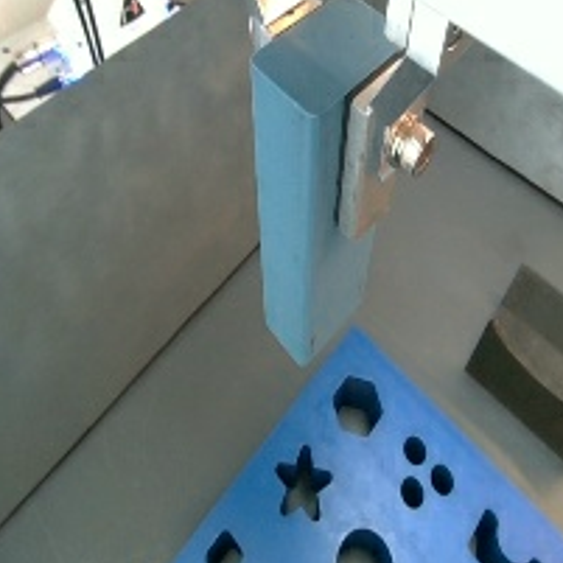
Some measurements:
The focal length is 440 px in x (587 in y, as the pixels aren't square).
Q1. Which sits in front relative to the camera, the spot at 133,407 or the spot at 228,561? Use a full sentence.
A1. Comparing the spot at 133,407 with the spot at 228,561, the nearer to the camera is the spot at 228,561.

Q2. What is the distance between the camera and the spot at 147,343? Use cm. Use a full sentence.
A2. The spot at 147,343 appears at a camera distance of 45.0 cm.

Q3. What distance is there between the spot at 228,561 and the spot at 147,343? Use cm. Use a full sentence.
A3. A string stretched from the spot at 228,561 to the spot at 147,343 would measure 17.8 cm.

Q4. What is the Euclidean distance between the spot at 530,96 and the spot at 133,407? Use cm. Use a full sentence.
A4. From the spot at 530,96 to the spot at 133,407 it is 54.8 cm.

